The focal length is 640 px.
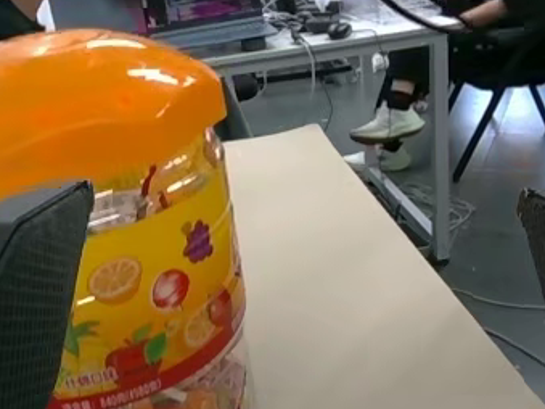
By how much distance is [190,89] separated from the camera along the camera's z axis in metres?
0.229

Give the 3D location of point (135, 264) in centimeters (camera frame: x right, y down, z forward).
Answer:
(-4.8, 2.1, 22.3)

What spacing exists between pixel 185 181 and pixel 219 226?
0.031 meters

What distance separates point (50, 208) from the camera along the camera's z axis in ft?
0.276

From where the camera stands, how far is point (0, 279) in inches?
2.68

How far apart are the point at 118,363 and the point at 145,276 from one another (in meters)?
0.037

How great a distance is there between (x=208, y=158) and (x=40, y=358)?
0.531 ft

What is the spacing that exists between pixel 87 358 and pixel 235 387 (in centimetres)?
8.1

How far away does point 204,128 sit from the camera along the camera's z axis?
234mm

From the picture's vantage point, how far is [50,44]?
0.817ft

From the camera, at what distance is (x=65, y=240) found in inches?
3.51

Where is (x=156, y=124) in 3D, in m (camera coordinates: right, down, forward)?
(-0.040, -0.027, 0.216)

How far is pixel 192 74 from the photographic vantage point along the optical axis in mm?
237

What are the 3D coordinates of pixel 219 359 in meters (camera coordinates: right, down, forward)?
(-0.022, 0.065, 0.268)

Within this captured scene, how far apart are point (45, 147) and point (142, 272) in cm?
5.5

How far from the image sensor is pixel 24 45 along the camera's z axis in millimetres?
250

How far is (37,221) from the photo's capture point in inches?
3.10
